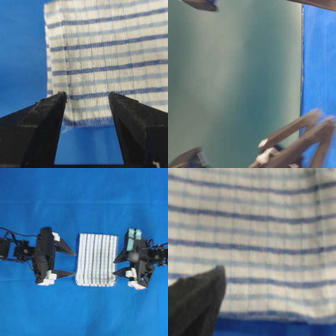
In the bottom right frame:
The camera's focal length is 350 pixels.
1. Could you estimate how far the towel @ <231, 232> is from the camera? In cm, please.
28.6
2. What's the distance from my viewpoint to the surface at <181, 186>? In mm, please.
304
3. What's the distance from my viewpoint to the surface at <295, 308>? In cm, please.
25.6
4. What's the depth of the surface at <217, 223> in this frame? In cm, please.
28.9
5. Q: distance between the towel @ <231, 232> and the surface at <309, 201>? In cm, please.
7.4
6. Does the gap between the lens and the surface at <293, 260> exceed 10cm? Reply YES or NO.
YES
